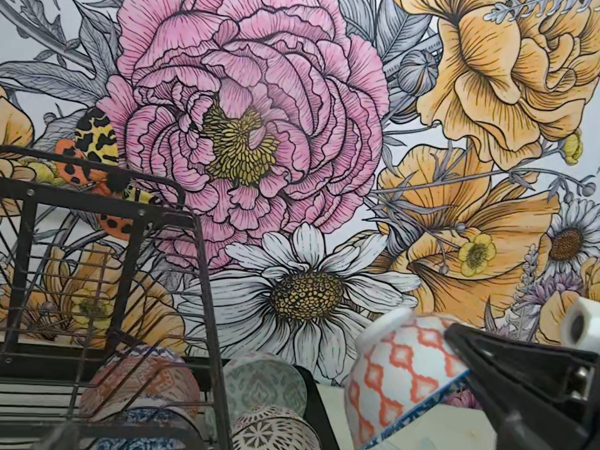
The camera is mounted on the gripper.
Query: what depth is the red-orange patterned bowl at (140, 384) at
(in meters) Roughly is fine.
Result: It's roughly 0.39 m from the lens.
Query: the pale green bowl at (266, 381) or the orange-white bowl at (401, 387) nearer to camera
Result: The orange-white bowl, I think.
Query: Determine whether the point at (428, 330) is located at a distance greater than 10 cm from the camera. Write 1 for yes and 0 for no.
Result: 1
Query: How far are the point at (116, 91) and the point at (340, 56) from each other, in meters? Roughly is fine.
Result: My estimate is 0.25 m.
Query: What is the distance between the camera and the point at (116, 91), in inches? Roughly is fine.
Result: Roughly 18 in from the viewpoint.
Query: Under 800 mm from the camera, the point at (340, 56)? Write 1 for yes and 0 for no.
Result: 1
